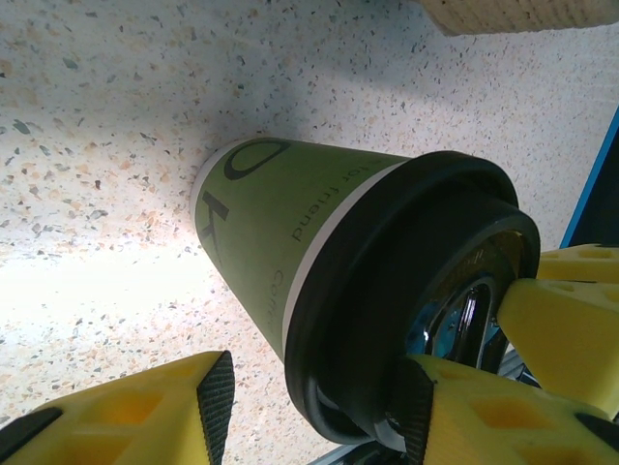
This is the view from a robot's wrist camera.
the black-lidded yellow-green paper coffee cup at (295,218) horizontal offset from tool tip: 5 mm left.
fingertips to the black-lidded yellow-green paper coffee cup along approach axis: 21 mm.
